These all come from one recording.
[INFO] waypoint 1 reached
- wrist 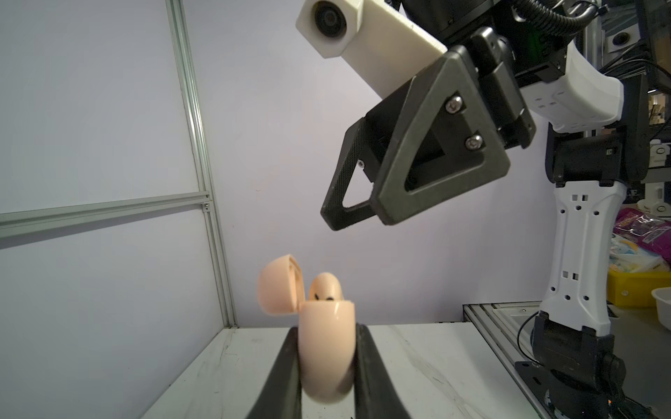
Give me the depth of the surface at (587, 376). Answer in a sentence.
The distance between the lens and the surface at (587, 376) is 311 mm.

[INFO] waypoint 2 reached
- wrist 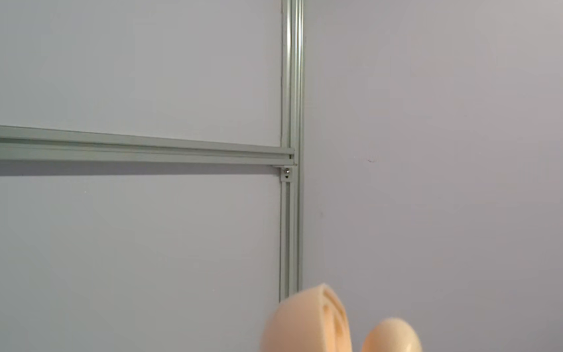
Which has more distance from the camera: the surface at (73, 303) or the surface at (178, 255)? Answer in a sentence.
Out of the surface at (178, 255) and the surface at (73, 303), the one further from the camera is the surface at (178, 255).

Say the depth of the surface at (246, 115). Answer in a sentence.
The estimated depth of the surface at (246, 115) from the camera is 792 mm.

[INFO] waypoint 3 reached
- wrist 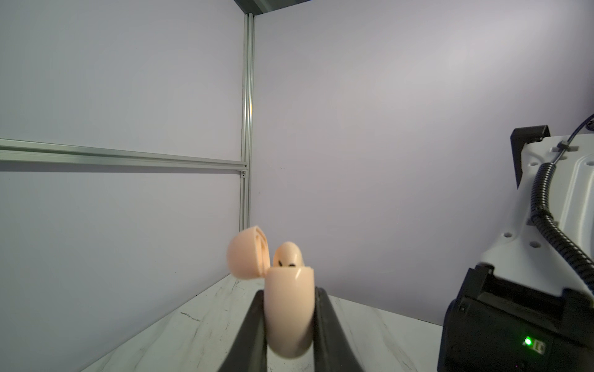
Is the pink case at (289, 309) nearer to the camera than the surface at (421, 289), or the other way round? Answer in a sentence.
Checking the surface at (421, 289) against the pink case at (289, 309), the one with less depth is the pink case at (289, 309).

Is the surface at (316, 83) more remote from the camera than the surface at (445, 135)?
Yes.

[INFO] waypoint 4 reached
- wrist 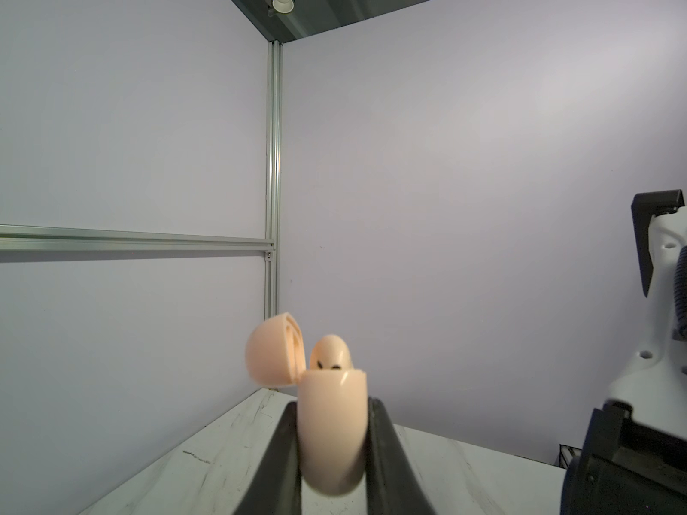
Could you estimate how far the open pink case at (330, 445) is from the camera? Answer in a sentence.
The open pink case at (330, 445) is at a depth of 76 mm.

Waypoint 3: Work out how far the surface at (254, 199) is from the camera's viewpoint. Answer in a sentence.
The range from the camera to the surface at (254, 199) is 865 mm.

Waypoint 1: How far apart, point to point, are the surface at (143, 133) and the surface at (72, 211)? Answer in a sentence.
Measured point to point, the surface at (143, 133) and the surface at (72, 211) are 236 mm apart.

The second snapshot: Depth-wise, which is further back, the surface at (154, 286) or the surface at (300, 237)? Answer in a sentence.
Checking the surface at (154, 286) against the surface at (300, 237), the farther from the camera turns out to be the surface at (300, 237).

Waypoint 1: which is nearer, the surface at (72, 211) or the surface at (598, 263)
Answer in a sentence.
Checking the surface at (72, 211) against the surface at (598, 263), the one with less depth is the surface at (598, 263).

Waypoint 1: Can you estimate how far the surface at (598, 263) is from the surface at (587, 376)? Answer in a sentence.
The segment joining the surface at (587, 376) and the surface at (598, 263) has a length of 141 mm.

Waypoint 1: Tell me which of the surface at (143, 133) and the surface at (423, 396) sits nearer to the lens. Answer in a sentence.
Out of the surface at (143, 133) and the surface at (423, 396), closest to the camera is the surface at (423, 396).

